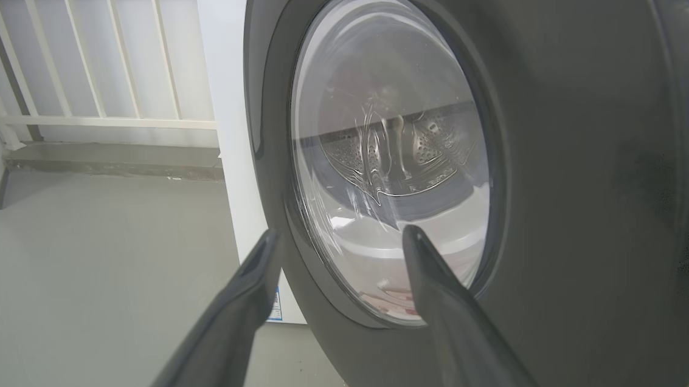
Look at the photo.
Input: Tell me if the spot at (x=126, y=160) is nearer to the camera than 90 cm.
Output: No.
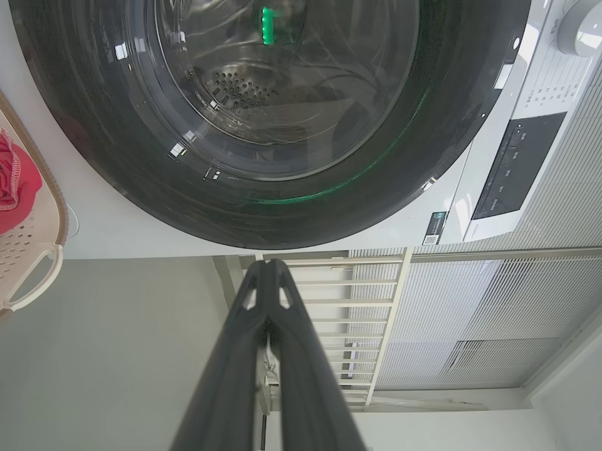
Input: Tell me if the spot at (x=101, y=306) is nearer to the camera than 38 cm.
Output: No.
